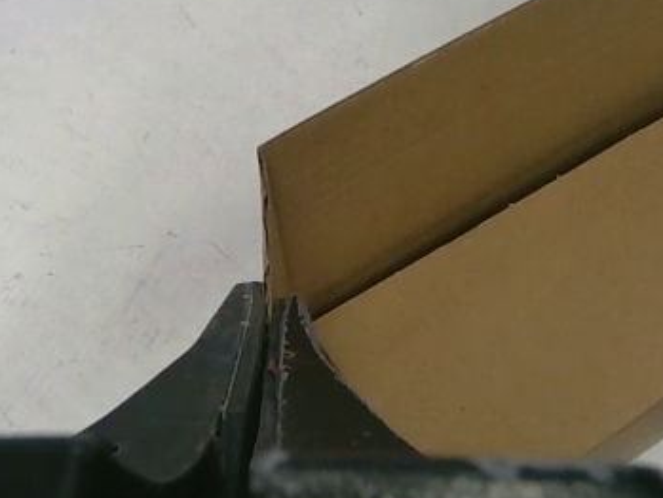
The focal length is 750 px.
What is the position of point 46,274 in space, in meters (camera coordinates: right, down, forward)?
(-0.145, 0.013, 0.374)

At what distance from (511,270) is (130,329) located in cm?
23.0

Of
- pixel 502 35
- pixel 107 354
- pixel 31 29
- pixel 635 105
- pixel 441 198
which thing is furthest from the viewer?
pixel 31 29

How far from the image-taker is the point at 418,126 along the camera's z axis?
16.2 centimetres

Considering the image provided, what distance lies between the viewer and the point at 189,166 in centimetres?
40.0

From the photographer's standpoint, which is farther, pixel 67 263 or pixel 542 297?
pixel 67 263

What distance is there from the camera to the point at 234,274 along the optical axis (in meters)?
0.383

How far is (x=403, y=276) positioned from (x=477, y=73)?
0.056 m

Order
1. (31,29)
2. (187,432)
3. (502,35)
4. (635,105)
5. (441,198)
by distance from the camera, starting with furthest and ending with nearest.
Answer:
(31,29)
(635,105)
(441,198)
(502,35)
(187,432)

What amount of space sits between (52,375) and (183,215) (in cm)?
10.3

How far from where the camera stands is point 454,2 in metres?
0.448

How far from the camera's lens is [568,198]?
0.202 meters

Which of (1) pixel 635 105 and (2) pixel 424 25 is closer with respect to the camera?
(1) pixel 635 105

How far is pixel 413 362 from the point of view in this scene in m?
0.184

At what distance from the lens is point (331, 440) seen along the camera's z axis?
79mm

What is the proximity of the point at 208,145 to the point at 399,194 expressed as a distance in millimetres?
249

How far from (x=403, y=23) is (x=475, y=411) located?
31.3 cm

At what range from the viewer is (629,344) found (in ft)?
0.619

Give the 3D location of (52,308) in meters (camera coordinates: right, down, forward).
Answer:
(-0.140, 0.030, 0.369)

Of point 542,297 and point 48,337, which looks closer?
point 542,297

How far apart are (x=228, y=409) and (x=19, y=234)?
0.330m

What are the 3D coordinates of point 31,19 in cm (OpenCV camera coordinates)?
(-17.6, -13.4, 42.3)

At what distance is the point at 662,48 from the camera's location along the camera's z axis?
0.195 meters
